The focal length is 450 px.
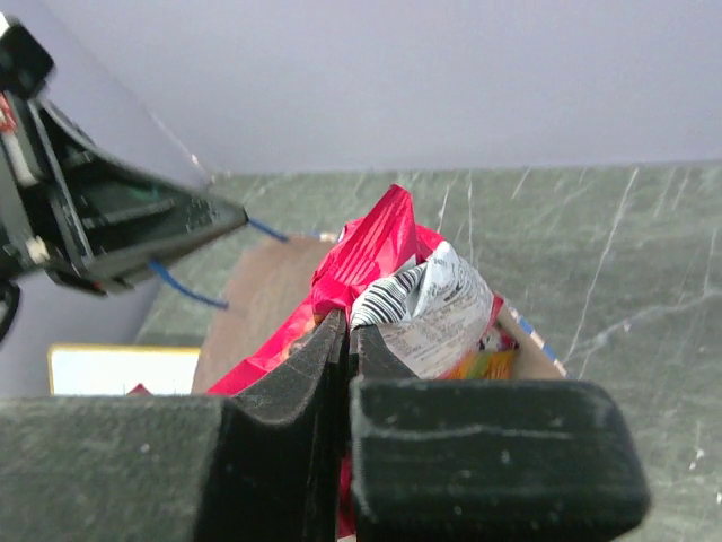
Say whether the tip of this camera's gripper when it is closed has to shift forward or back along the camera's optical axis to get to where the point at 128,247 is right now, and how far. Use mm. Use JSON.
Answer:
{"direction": "forward", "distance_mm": 79}

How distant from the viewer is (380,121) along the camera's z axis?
2.298 feet

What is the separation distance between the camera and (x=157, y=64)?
708 millimetres

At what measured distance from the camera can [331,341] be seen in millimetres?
112

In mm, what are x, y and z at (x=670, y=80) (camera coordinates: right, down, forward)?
(359, -223, 523)

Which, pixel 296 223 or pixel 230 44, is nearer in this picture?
pixel 230 44

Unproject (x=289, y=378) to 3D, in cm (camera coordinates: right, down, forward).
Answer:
(-1.6, 2.2, 8.8)

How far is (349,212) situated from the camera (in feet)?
2.53

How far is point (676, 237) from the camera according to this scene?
57.2 centimetres

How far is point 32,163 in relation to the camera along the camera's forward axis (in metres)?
0.21

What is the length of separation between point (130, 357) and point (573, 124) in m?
0.68

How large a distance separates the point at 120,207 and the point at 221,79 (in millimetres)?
548

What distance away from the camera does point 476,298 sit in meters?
0.18

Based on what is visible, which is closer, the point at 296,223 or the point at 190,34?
the point at 190,34

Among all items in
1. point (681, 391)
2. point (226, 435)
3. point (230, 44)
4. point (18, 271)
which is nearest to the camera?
point (226, 435)

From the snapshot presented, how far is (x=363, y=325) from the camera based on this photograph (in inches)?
5.05

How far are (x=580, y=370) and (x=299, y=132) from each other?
1.876 ft

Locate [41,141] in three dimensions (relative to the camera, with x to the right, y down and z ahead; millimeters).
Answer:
(-168, -64, 224)

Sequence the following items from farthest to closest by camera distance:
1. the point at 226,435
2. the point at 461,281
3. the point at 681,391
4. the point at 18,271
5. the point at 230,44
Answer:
the point at 230,44 > the point at 681,391 > the point at 18,271 > the point at 461,281 > the point at 226,435

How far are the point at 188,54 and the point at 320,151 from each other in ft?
0.84

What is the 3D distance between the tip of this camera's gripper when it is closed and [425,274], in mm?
27

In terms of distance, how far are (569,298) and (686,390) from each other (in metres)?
0.16

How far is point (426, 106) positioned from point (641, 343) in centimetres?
42.5

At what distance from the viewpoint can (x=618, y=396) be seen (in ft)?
1.65

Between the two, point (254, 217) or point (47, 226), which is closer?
point (47, 226)

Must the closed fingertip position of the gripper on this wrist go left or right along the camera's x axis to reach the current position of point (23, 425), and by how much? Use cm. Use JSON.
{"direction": "left", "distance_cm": 2.2}

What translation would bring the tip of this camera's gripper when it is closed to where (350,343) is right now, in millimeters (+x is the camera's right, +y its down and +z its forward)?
(-2, 3, -34)
